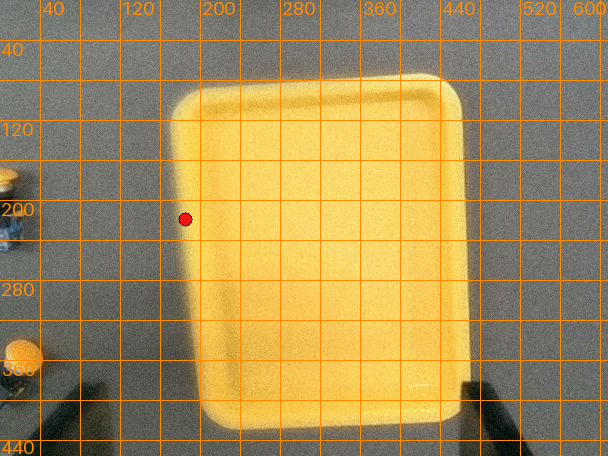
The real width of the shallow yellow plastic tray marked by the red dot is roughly 266 mm.
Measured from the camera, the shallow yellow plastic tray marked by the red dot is 561 mm away.
